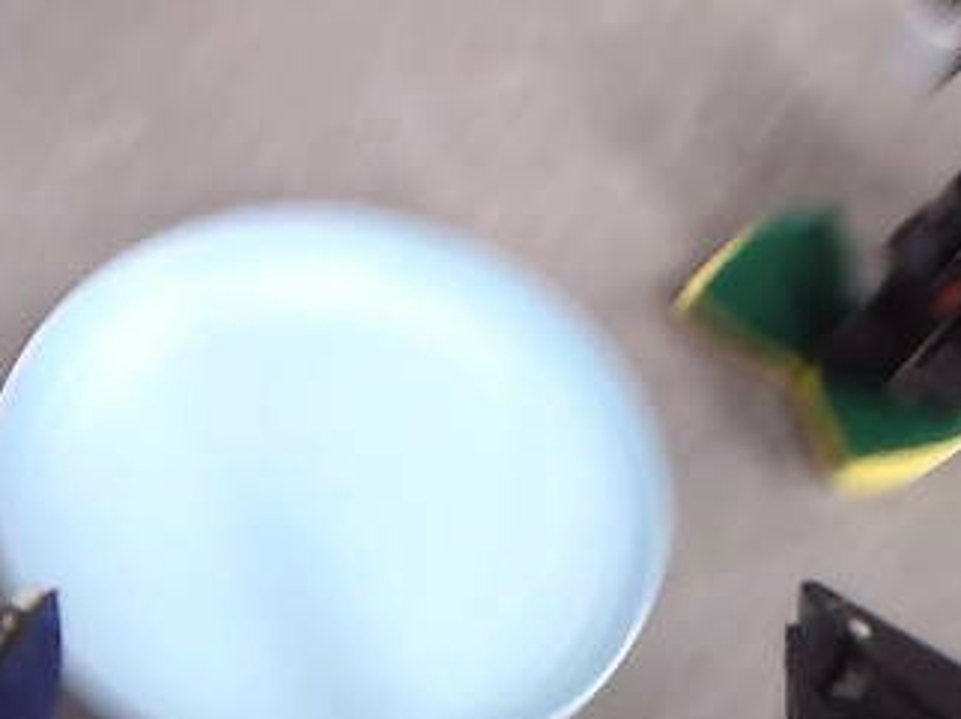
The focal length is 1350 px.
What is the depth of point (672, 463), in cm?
44.5
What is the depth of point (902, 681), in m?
0.107
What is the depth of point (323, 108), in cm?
52.1
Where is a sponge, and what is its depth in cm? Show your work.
Pixel: (771, 296)
Opposite edges: (736, 243), (937, 463)
Size in pixels = sqrt((937 - 736)^2 + (463 - 243)^2) = 298 px
Real size ≈ 9.9 cm
Depth = focal length * real size / size in pixels = 1350 * 9.9 / 298 = 44.8 cm
